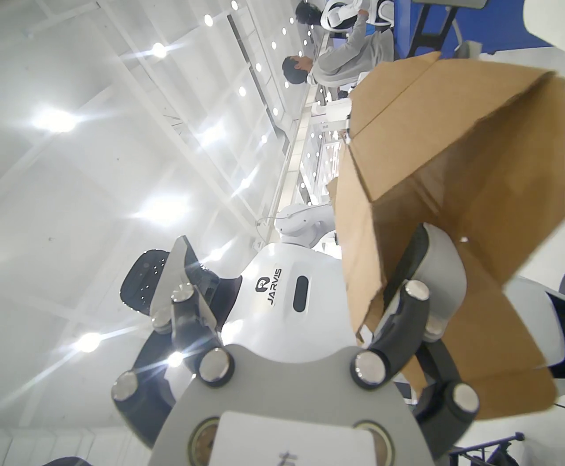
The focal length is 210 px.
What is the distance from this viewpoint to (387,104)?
0.130 m

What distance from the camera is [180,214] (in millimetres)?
3652

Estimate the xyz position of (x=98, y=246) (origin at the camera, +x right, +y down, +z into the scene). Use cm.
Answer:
(-262.0, 31.5, 269.2)

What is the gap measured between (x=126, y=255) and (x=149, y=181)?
1.182m

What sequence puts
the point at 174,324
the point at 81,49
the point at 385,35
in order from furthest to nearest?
the point at 81,49 > the point at 385,35 > the point at 174,324

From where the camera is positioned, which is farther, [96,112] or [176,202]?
[176,202]

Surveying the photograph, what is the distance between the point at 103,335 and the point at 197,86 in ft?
14.555

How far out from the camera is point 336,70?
167.2cm

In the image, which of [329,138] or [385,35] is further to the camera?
[329,138]

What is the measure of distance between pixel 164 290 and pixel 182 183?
13.456 feet

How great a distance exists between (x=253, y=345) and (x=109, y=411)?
4306 mm

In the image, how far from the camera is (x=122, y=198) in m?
2.924

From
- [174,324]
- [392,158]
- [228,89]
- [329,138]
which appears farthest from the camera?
[329,138]

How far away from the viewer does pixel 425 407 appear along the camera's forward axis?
67 mm

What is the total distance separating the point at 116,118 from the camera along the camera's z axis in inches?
111.10

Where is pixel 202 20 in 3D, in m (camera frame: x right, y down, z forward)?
(-1.748, -3.968, 3.871)

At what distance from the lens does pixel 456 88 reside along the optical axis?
9.2 centimetres

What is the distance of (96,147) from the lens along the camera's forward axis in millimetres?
2638

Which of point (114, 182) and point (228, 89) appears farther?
point (228, 89)

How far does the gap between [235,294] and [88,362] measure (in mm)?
3766

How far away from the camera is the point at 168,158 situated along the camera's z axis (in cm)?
346.4

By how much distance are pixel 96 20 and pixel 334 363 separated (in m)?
4.642

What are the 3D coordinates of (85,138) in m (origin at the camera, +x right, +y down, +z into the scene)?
(-2.702, -1.107, 2.534)
